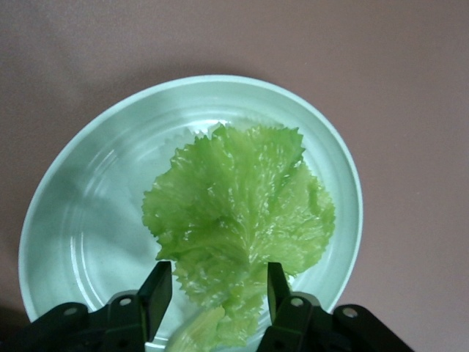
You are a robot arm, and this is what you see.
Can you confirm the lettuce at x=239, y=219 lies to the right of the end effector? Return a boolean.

True

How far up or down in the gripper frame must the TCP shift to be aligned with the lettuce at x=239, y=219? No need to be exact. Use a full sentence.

For the arm to point straight at the lettuce at x=239, y=219, its up/down shift in the gripper's own frame is 4 cm up.

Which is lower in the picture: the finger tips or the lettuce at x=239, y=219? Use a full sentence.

In the picture, the finger tips appear lower than the lettuce at x=239, y=219.

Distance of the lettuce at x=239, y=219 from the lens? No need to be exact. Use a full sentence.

The lettuce at x=239, y=219 has a depth from the camera of 16 cm.

